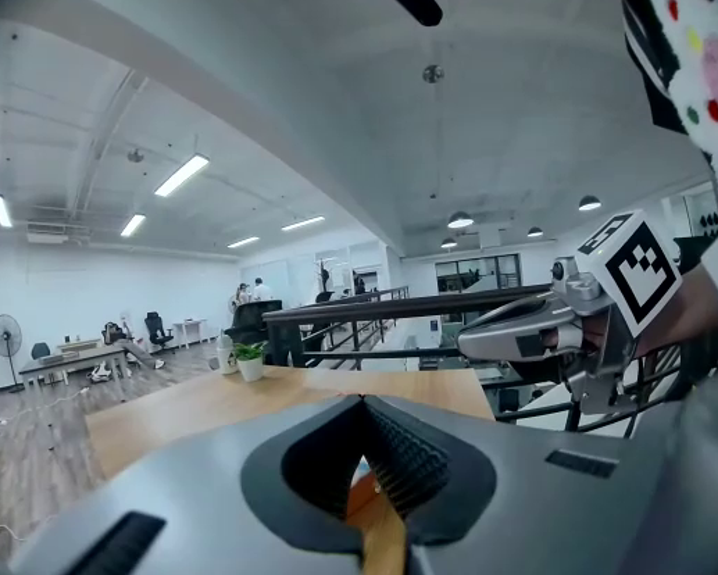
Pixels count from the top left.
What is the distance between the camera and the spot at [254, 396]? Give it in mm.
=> 662mm from the camera.
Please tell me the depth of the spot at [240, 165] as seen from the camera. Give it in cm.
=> It's roughly 336.9cm from the lens.
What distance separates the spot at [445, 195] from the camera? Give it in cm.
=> The spot at [445, 195] sits about 543.0cm away.
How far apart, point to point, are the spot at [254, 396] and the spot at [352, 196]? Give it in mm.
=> The distance is about 2318mm.
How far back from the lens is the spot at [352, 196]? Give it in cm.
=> Roughly 241.3cm from the viewpoint.
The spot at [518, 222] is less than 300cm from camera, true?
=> no
